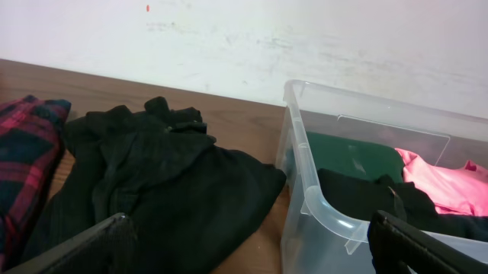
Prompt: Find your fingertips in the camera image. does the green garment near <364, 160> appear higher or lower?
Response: Higher

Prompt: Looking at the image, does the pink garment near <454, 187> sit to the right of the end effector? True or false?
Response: True

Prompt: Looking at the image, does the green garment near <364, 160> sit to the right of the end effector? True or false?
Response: True

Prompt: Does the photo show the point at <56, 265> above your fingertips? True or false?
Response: False

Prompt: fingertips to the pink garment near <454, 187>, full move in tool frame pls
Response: Right: 11.8 inches, down: 5.8 inches, forward: 8.4 inches

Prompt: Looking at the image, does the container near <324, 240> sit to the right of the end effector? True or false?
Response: True

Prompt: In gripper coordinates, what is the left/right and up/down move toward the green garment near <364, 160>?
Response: Right: 6.4 inches, down: 4.1 inches

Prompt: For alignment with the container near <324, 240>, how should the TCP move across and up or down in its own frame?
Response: Right: 2.3 inches, down: 2.8 inches

